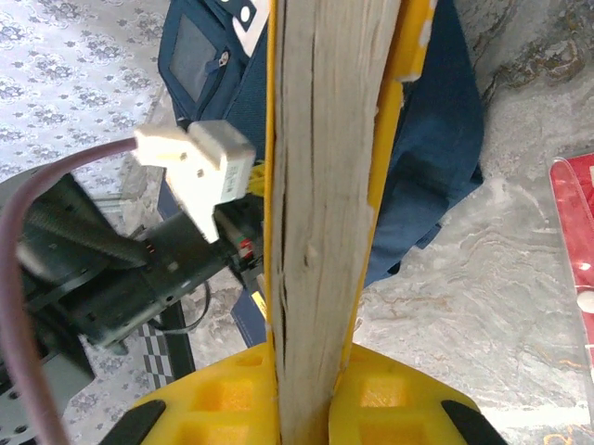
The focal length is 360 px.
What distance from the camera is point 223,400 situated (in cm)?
7.3

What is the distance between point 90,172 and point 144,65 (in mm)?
354

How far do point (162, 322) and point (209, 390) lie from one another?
0.682 m

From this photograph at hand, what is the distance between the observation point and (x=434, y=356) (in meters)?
0.305

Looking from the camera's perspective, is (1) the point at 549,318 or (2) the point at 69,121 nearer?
(1) the point at 549,318

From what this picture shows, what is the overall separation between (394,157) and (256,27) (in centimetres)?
21.7

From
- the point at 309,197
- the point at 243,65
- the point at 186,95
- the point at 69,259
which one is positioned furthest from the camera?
the point at 186,95

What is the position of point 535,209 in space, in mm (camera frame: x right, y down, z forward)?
(156, -9, 237)

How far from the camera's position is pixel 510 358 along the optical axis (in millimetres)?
259

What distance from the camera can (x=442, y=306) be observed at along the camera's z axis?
0.295 m

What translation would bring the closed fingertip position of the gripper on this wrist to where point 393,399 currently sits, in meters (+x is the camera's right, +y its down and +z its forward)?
(0.018, 0.000, -0.021)

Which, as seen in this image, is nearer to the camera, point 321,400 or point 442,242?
point 321,400

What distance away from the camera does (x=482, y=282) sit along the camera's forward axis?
26.8cm

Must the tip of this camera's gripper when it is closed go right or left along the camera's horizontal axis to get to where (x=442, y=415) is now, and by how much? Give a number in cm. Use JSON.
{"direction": "right", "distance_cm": 2.2}

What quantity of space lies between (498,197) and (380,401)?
0.226 meters

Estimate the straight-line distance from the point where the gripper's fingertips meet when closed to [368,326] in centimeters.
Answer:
28.1

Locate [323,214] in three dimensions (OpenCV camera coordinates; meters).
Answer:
(0.004, -0.001, 0.060)

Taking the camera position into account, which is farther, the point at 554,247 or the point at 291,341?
the point at 554,247

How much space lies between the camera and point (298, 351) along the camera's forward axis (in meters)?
0.065

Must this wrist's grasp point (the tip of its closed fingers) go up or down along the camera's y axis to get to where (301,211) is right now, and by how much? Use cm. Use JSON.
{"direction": "up", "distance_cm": 3.7}

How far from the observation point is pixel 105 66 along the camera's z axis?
0.613 metres

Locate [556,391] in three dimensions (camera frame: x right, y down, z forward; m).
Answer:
(0.172, 0.113, 0.239)

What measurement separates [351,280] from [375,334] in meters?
0.310

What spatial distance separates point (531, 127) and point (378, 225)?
117 mm

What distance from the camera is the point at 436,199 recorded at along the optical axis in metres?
0.238

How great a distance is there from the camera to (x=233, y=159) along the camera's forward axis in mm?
216

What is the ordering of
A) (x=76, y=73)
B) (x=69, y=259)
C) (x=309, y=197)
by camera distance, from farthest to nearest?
(x=76, y=73) → (x=69, y=259) → (x=309, y=197)
